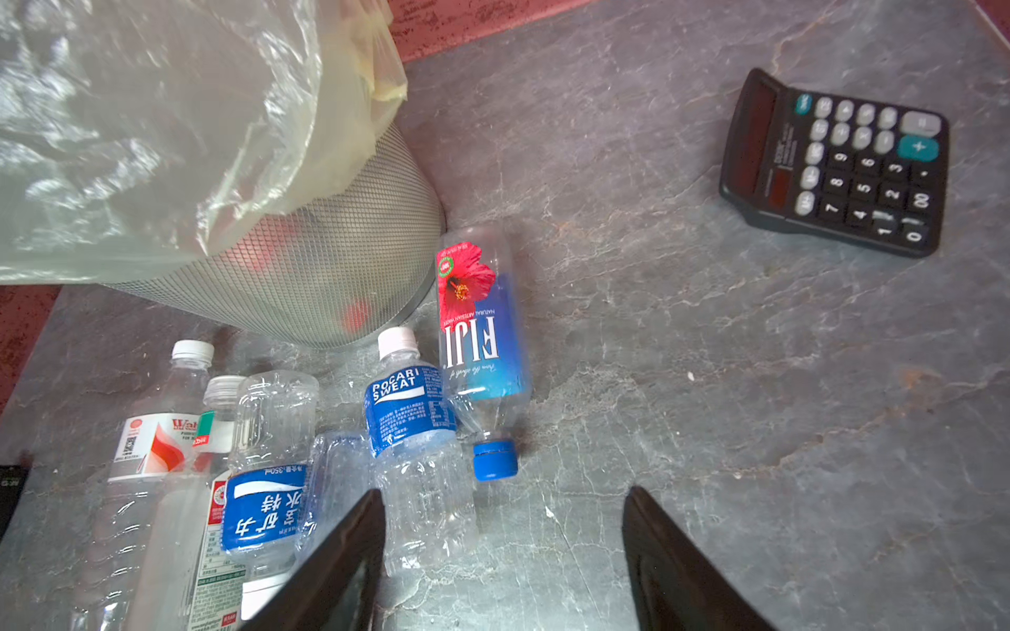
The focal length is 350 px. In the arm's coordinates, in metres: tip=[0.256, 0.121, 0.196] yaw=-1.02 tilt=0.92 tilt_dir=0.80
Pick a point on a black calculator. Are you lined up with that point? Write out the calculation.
Black calculator: at (832, 165)
Where the gripper would land if lowered vertically: (577, 492)
Gap right in the image: about 0.207 m
Gap up in the image: about 0.209 m
Image right, in the arm's axes = (cos(yaw), sin(yaw)) = (cos(-1.02), sin(-1.02)) = (0.523, -0.852)
Image up, in the arm's axes = (-sin(yaw), cos(yaw)) = (0.852, 0.523)
Move = gap right * image right + gap up * image up = 0.207 * (0.523, -0.852) + 0.209 * (0.852, 0.523) = (0.286, -0.067) m
New position = tip + move = (0.256, 0.121) + (0.286, -0.067) = (0.542, 0.054) m
Distance to move = sqrt(0.286^2 + (-0.067)^2) = 0.294 m
Lined up (within 0.02 m)? 0.294 >= 0.02, so no
